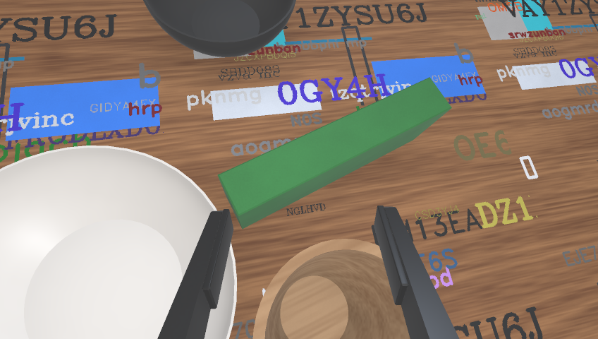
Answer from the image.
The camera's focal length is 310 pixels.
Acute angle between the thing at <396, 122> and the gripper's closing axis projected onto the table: 28 degrees
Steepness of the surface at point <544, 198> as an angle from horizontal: 0 degrees
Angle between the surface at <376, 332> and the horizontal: 80 degrees
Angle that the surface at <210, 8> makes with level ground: 0 degrees
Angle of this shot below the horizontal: 70 degrees
